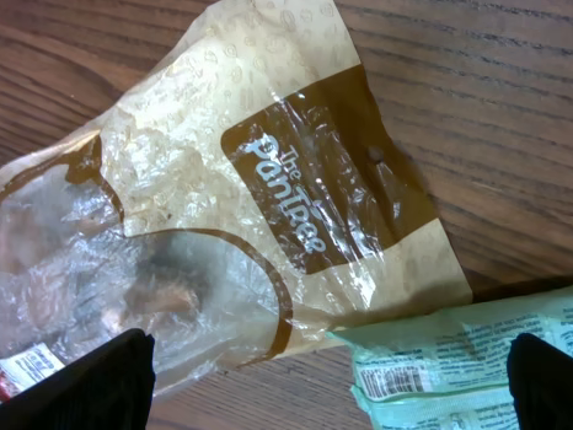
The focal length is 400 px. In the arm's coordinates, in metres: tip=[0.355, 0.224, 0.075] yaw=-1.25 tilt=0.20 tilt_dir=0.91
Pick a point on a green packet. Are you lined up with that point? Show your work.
Green packet: pixel (430, 386)
Spot straight below the gripper: (360, 247)
Error right in the picture: about 0.029 m
Error up in the picture: about -0.051 m
Picture right, in the arm's axes = (cos(yaw), sin(yaw)) = (cos(-1.25), sin(-1.25)) = (0.315, -0.949)
Picture up, in the arm's axes = (-sin(yaw), cos(yaw)) = (0.949, 0.315)
Move = error right * picture right + error up * picture up = 0.029 * (0.315, -0.949) + (-0.051) * (0.949, 0.315) = (-0.039, -0.044) m
New position = tip + move = (0.355, 0.224) + (-0.039, -0.044) = (0.316, 0.180) m
Length of the move = sqrt((-0.039)^2 + (-0.044)^2) = 0.059 m
Lined up (within 0.02 m)? 0.059 >= 0.02, so no
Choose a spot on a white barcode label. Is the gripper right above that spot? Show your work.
White barcode label: pixel (389, 381)
Spot straight below the gripper: (360, 247)
Error right in the picture: about 0.013 m
Error up in the picture: about -0.052 m
Picture right, in the arm's axes = (cos(yaw), sin(yaw)) = (cos(-1.25), sin(-1.25)) = (0.315, -0.949)
Picture up, in the arm's axes = (-sin(yaw), cos(yaw)) = (0.949, 0.315)
Move = error right * picture right + error up * picture up = 0.013 * (0.315, -0.949) + (-0.052) * (0.949, 0.315) = (-0.045, -0.029) m
New position = tip + move = (0.355, 0.224) + (-0.045, -0.029) = (0.310, 0.195) m
Length of the move = sqrt((-0.045)^2 + (-0.029)^2) = 0.054 m
Lined up (within 0.02 m)? 0.054 >= 0.02, so no
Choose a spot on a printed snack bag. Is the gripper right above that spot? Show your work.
Printed snack bag: pixel (219, 222)
Spot straight below the gripper: (360, 247)
Error right in the picture: about -0.058 m
Error up in the picture: about 0.010 m
Picture right, in the arm's axes = (cos(yaw), sin(yaw)) = (cos(-1.25), sin(-1.25)) = (0.315, -0.949)
Picture up, in the arm's axes = (-sin(yaw), cos(yaw)) = (0.949, 0.315)
Move = error right * picture right + error up * picture up = -0.058 * (0.315, -0.949) + 0.010 * (0.949, 0.315) = (-0.009, 0.058) m
New position = tip + move = (0.355, 0.224) + (-0.009, 0.058) = (0.346, 0.282) m
Length of the move = sqrt((-0.009)^2 + 0.058^2) = 0.059 m
Lined up (within 0.02 m)? 0.059 >= 0.02, so no
